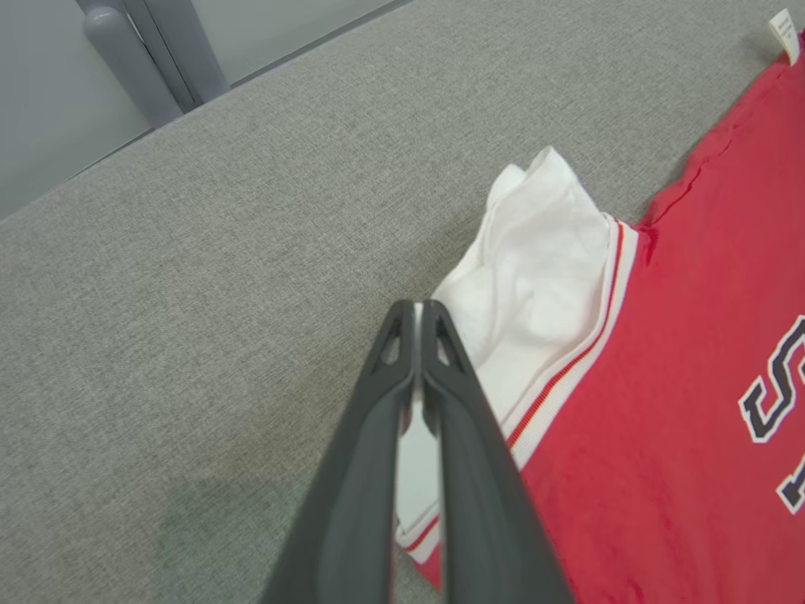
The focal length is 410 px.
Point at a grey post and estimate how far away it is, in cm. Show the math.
Position in the image: (120, 59)
Edges: (111, 69), (145, 48)
Apparent span = √((145 − 111)² + (69 − 48)²) = 40 px
Physical span ≈ 4.2 cm
Depth = focal length × physical span / apparent span = 410 × 4.2 / 40 = 43.0 cm
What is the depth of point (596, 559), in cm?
15.1
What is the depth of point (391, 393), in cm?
7.7
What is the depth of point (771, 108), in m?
0.23
